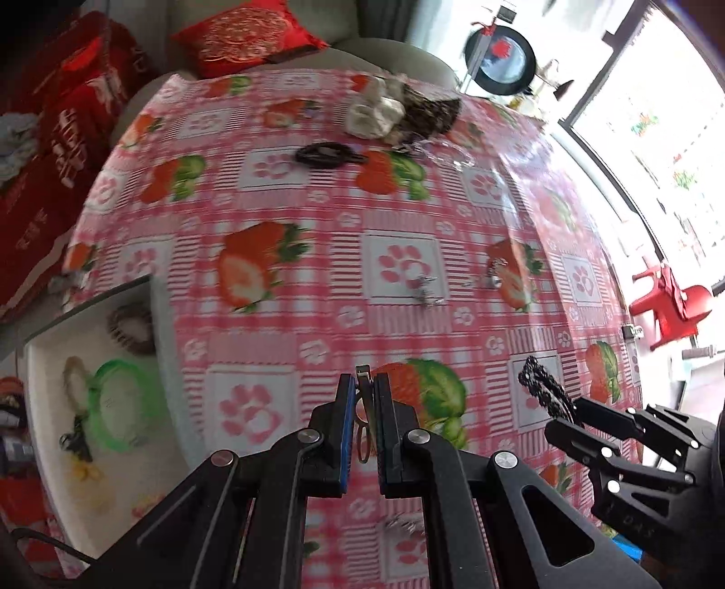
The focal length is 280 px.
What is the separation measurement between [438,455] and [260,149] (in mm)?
346

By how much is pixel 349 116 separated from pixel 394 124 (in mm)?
60

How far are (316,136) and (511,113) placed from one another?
0.446 meters

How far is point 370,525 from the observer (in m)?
0.167

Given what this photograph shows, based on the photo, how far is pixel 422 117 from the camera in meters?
0.305

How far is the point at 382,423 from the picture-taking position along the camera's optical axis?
0.280 feet

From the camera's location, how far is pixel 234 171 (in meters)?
0.262

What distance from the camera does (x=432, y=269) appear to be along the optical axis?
0.816 feet

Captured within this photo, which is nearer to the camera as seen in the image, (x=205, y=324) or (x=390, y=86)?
(x=205, y=324)

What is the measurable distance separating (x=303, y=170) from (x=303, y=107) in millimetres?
152

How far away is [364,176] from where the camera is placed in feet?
0.917

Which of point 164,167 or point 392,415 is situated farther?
point 164,167

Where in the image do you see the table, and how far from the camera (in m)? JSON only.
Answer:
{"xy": [317, 218], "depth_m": 0.251}

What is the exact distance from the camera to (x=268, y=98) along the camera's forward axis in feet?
1.068

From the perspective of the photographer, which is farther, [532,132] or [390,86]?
[532,132]

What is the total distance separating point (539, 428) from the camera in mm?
210

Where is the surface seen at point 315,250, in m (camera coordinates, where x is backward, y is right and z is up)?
(-0.239, -0.043, 0.051)

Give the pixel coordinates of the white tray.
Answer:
[50,363]

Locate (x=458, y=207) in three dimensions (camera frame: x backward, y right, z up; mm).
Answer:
(-283, 105, 113)
